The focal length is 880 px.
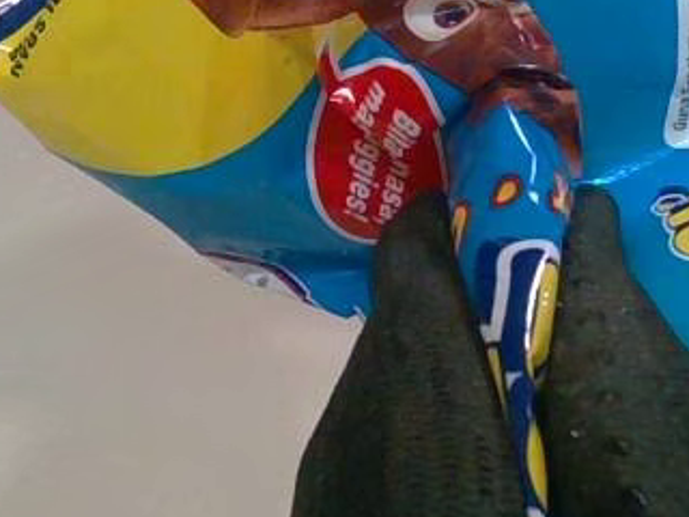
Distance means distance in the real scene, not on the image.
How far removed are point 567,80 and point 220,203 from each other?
0.044 metres

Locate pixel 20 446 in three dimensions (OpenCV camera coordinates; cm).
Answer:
(-8.6, 5.0, 24.7)

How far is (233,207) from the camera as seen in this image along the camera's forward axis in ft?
0.356

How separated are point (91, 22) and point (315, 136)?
2.8 cm

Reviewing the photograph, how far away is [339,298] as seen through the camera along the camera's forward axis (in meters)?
0.121

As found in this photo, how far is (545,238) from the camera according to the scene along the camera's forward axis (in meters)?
0.077

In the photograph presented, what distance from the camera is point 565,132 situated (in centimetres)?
9.4

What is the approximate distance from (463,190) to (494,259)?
1.4 centimetres

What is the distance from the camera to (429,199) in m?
0.098

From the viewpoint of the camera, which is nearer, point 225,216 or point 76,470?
point 225,216

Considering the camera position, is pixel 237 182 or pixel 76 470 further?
pixel 76 470

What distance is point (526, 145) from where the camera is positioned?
0.087 meters

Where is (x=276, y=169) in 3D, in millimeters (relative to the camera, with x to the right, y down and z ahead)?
(-8, -11, 103)

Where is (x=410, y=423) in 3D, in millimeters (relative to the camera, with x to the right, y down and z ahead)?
(5, 11, 63)

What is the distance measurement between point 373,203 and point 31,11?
4.5 centimetres

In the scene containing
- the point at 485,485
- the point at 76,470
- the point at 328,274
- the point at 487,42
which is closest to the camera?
the point at 485,485

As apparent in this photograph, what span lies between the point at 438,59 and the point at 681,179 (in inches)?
1.43

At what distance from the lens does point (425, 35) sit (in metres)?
0.094

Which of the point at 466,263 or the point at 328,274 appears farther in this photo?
the point at 328,274

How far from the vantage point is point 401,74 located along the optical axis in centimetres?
9.6

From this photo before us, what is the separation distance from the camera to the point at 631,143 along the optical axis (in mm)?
107

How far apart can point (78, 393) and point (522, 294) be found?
21.3cm

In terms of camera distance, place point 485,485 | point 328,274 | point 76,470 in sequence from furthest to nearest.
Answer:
point 76,470
point 328,274
point 485,485
